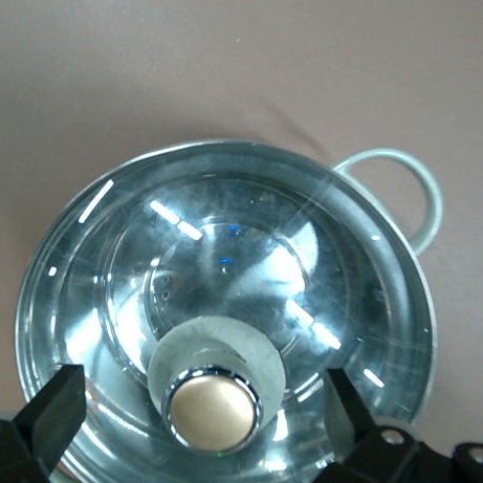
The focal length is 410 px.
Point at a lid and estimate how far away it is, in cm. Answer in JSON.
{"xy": [217, 272], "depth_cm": 34.1}
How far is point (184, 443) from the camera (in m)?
0.176
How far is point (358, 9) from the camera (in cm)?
32.5
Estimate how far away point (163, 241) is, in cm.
32.4
